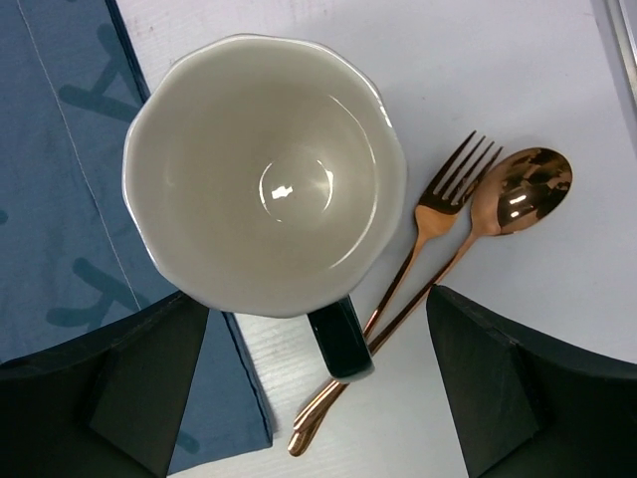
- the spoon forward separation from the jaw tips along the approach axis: 0.067 m.
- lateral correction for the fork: Right.
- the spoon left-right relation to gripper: Right.
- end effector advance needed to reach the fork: 0.075 m.
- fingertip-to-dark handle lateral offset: Right 0.007 m.
